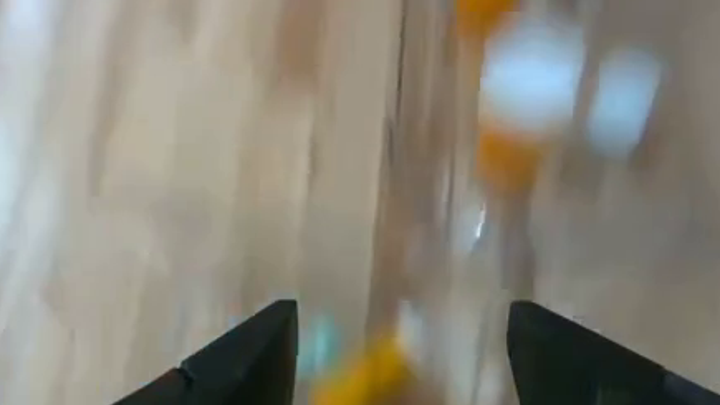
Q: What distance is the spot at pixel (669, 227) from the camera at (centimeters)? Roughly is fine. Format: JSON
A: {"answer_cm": 28}
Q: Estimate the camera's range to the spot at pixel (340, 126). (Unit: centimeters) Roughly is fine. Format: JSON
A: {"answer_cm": 32}
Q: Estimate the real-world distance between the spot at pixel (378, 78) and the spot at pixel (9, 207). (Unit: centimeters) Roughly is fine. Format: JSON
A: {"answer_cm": 24}
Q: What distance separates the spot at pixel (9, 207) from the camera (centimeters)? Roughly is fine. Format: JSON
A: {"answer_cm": 33}
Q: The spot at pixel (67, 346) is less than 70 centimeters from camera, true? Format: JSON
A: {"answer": true}
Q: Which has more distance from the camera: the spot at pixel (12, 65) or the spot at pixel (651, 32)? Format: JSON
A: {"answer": "spot at pixel (12, 65)"}
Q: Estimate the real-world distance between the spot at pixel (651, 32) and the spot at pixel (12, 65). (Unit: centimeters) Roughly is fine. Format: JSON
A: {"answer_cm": 41}
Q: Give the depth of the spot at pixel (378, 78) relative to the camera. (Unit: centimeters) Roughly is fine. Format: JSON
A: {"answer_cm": 33}
